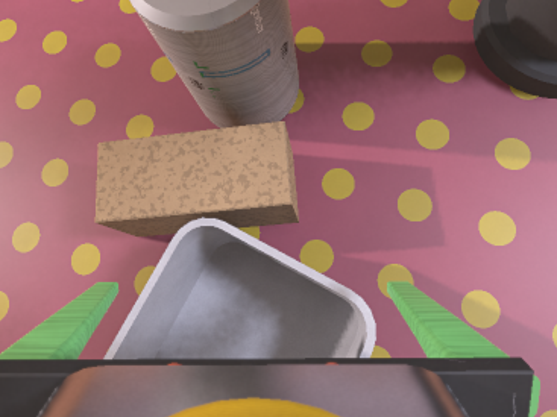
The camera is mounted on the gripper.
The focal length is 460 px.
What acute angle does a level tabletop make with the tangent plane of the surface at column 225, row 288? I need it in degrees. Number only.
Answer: 0
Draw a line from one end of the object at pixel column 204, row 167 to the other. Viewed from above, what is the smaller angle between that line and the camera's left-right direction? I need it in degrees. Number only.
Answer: 4
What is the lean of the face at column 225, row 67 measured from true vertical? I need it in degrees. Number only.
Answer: 0
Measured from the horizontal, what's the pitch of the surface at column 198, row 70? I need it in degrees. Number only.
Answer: 90
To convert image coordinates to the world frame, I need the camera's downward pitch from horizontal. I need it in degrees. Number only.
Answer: 77
